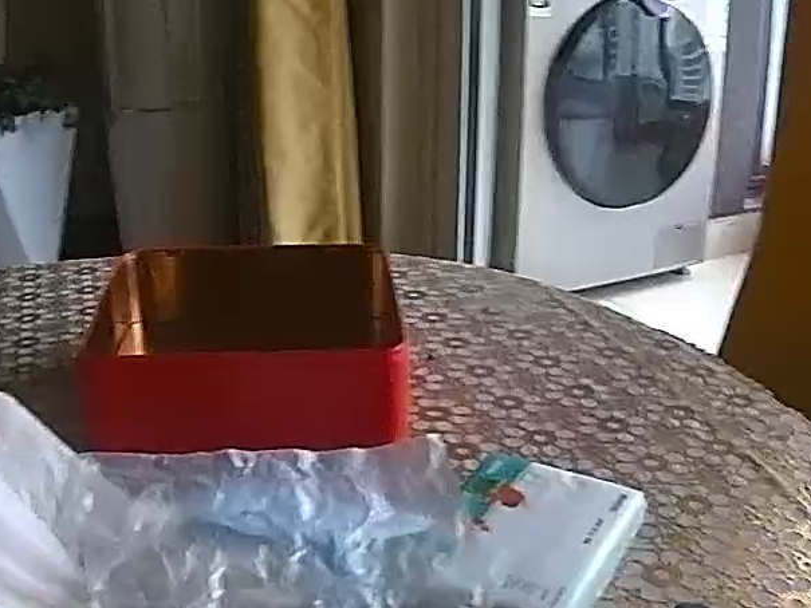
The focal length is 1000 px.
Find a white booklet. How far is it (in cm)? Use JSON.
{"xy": [567, 551], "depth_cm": 43.0}
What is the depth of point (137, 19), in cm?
179.4
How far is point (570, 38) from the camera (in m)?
1.855
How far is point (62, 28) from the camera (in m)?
1.897
